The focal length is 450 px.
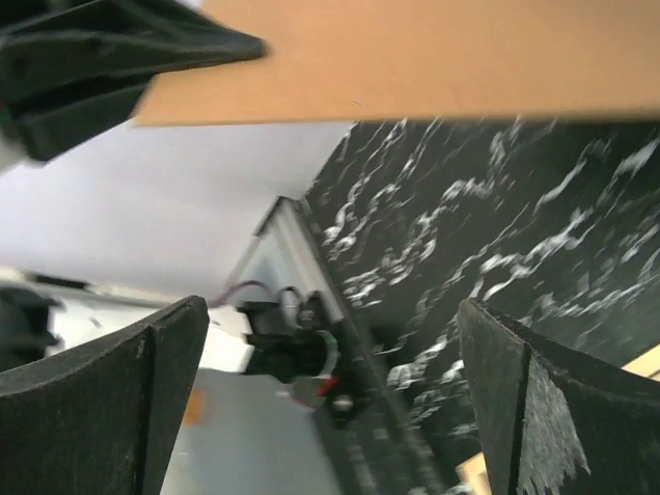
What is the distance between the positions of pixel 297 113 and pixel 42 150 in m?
0.128

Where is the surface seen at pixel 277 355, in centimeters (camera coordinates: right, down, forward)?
(-6.1, 12.8, 53.6)

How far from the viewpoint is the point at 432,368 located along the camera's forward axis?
0.489 meters

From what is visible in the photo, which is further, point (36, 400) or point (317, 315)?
point (317, 315)

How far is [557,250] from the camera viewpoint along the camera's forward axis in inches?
16.08

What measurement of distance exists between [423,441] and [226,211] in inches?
19.91

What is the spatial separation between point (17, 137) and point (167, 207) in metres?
0.543

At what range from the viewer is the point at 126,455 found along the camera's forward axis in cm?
9.7

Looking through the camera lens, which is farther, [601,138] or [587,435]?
[601,138]

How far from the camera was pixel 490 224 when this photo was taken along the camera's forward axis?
1.545 feet

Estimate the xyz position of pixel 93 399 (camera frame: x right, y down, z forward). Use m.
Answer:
(-0.044, 0.028, 0.085)

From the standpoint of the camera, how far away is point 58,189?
0.668 meters

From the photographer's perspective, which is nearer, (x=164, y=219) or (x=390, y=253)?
(x=390, y=253)

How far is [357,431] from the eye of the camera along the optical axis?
0.555 metres

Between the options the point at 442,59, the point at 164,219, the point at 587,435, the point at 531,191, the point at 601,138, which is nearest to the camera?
the point at 587,435

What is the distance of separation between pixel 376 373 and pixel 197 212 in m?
0.420

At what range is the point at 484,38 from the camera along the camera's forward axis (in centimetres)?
23.1

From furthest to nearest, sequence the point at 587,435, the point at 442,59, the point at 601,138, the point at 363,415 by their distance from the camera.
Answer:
the point at 363,415 → the point at 601,138 → the point at 442,59 → the point at 587,435

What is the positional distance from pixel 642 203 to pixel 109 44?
0.397 meters

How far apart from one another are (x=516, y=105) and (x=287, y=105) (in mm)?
100

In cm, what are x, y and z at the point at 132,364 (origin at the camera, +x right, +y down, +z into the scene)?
(-4.3, 2.6, 10.0)

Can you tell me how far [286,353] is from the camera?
54.0 cm

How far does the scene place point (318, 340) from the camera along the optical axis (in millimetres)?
594
